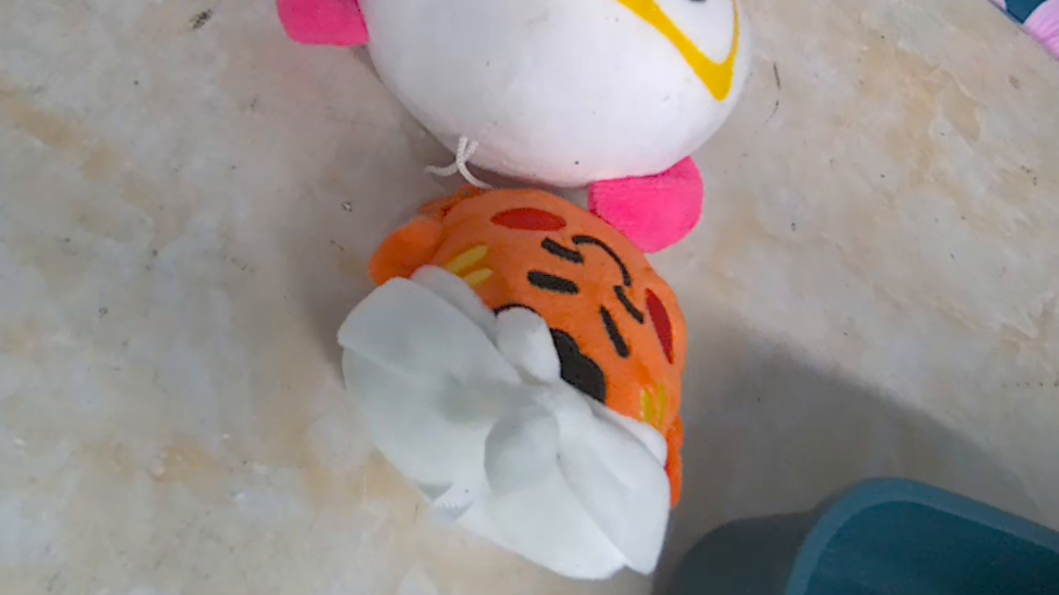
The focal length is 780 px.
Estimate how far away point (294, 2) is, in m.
0.22
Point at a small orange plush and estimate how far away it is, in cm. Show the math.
Position in the image: (536, 252)
Opposite edges: (426, 205), (680, 392)
Apparent size = sqrt((680 - 426)**2 + (392 - 205)**2) = 315 px
Physical size ~ 8.6 cm
Distance = focal length * physical size / apparent size = 780 * 8.6 / 315 = 21.3 cm
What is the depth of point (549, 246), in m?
0.21
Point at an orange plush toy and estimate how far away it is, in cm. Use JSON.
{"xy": [513, 344], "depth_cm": 18.0}
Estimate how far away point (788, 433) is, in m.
0.28
